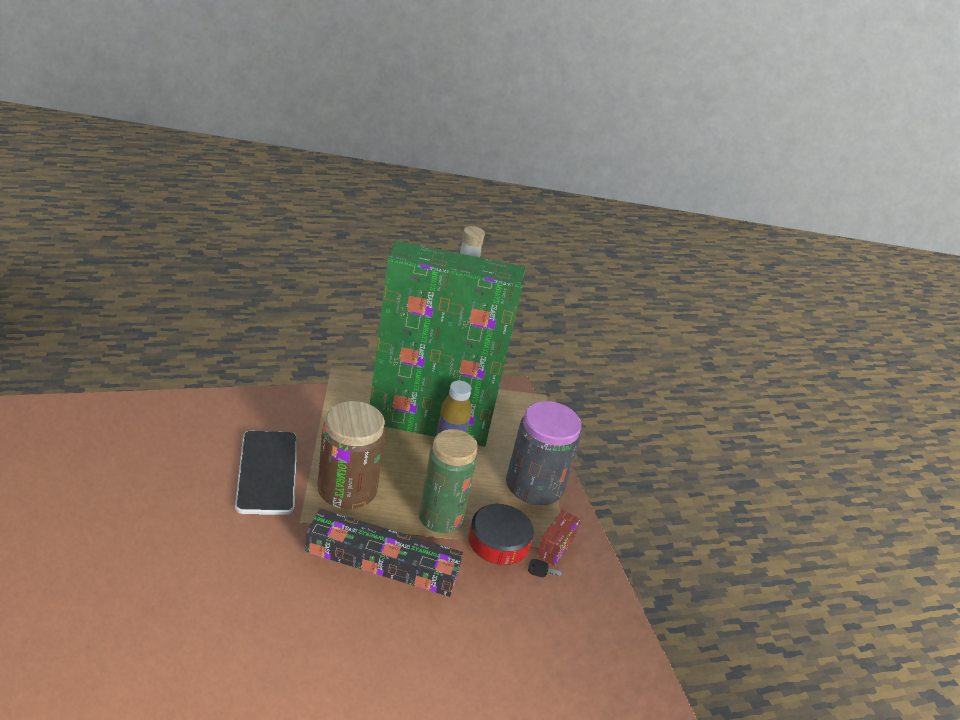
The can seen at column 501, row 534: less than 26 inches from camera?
No.
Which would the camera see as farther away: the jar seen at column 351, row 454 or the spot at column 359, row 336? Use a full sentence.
Of the jar seen at column 351, row 454 and the spot at column 359, row 336, the one sitting further away is the spot at column 359, row 336.
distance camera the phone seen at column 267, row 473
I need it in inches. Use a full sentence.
The range from the camera to the phone seen at column 267, row 473 is 48.7 inches.
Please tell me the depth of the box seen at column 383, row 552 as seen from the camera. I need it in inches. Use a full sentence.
The box seen at column 383, row 552 appears at a camera distance of 44.1 inches.
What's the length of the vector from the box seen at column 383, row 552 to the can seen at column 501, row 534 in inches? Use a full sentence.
In the real scene, the box seen at column 383, row 552 and the can seen at column 501, row 534 are separated by 6.4 inches, point to point.
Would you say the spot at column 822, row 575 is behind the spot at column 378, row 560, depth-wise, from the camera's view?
Yes.
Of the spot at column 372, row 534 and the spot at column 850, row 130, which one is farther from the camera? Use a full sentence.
Given the spot at column 850, row 130 and the spot at column 372, row 534, the farther one from the lens is the spot at column 850, row 130.
